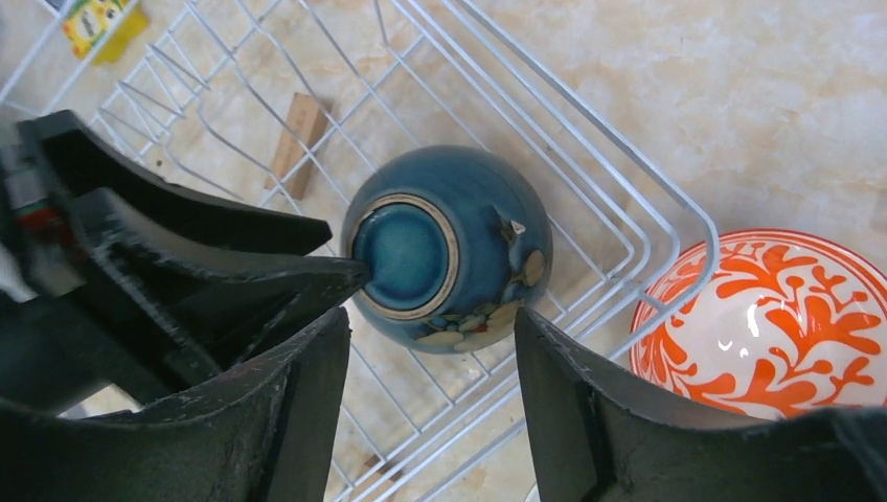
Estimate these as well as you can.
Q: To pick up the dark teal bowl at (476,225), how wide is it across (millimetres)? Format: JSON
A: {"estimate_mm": 95}
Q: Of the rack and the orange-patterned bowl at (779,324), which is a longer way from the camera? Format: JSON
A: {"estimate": "rack"}
